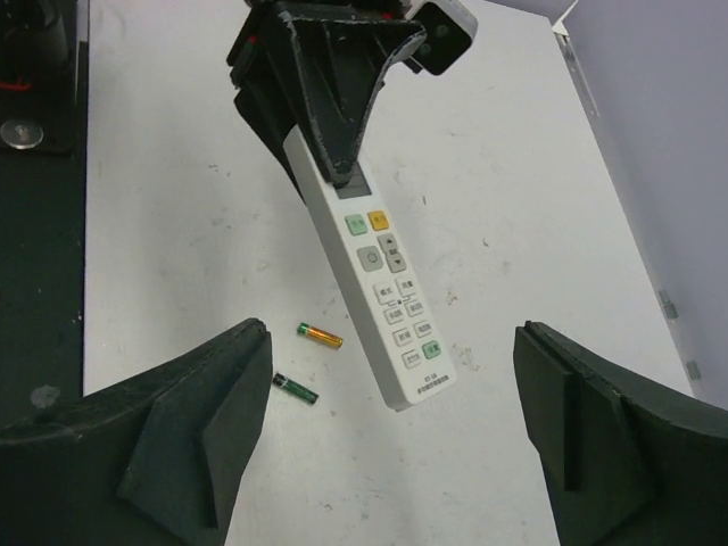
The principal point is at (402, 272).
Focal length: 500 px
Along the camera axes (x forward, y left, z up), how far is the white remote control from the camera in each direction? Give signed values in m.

0.234, 0.007, -0.015

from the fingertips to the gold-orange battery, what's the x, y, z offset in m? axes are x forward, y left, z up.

0.317, 0.065, -0.046

